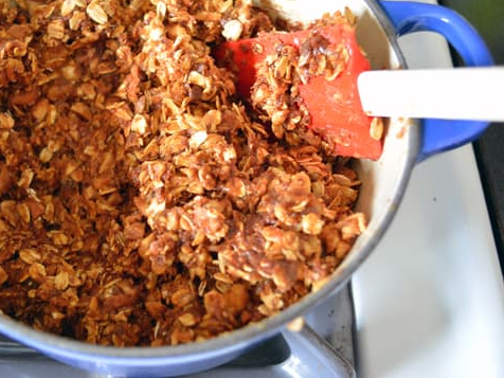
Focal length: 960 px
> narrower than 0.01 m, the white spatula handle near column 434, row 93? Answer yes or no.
No.
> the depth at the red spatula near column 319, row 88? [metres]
About 0.479 m.
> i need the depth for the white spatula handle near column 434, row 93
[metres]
About 0.405 m.
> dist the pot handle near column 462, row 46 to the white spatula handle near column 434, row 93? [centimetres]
About 5.0 cm.
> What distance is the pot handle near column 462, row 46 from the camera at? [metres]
About 0.443 m.
